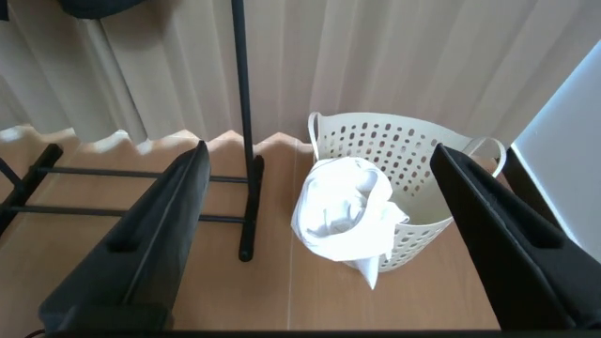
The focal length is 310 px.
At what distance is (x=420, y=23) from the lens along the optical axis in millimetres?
847

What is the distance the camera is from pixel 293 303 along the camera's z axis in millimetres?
815

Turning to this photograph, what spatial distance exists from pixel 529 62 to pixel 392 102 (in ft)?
1.383

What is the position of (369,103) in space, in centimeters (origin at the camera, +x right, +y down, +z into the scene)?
(24.5, -22.0, 104.8)

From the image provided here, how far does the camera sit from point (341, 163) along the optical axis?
2.170 ft

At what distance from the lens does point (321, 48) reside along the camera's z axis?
0.910 meters

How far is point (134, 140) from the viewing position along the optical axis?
3.753ft

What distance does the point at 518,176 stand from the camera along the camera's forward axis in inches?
45.49

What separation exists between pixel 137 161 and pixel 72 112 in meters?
0.263

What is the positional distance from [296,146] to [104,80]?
70.7cm

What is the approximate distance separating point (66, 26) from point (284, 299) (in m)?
1.007

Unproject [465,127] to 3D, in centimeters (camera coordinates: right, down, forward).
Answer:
(62.7, -15.1, 113.5)

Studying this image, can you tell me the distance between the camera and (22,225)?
0.923 metres

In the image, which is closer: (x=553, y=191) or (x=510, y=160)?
(x=553, y=191)

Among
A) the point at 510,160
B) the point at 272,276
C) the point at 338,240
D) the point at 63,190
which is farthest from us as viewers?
the point at 510,160

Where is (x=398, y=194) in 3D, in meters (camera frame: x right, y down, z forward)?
(0.345, 0.094, 1.046)

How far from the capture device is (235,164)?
1150mm

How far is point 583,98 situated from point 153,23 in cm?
131.0

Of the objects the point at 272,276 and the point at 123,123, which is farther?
the point at 123,123

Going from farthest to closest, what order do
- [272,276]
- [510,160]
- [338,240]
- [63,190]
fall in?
1. [510,160]
2. [63,190]
3. [272,276]
4. [338,240]

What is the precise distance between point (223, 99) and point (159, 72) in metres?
0.221

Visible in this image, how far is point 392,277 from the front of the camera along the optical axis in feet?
2.887
